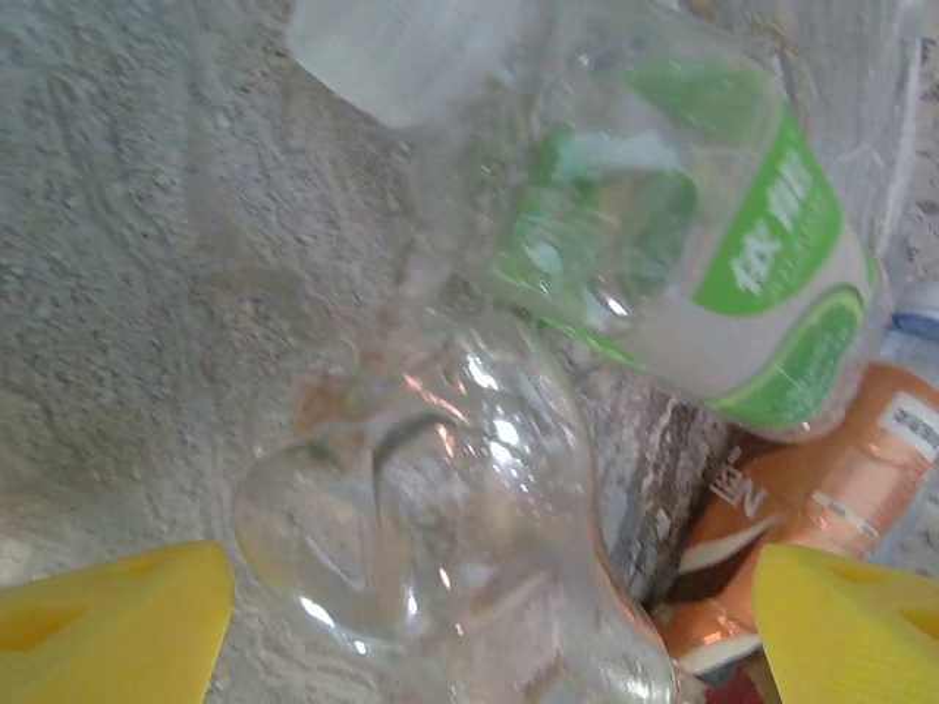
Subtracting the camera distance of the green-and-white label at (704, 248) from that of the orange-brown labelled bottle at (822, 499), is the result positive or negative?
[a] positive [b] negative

[a]

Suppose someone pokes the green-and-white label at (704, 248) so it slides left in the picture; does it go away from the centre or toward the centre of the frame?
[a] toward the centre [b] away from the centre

[a]

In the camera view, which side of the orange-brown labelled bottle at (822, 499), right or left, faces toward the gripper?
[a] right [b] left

[b]

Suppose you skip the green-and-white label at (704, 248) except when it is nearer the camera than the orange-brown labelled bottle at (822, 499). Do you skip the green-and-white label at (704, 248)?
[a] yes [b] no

[b]

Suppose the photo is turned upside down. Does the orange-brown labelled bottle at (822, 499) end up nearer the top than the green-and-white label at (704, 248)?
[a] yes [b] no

[a]

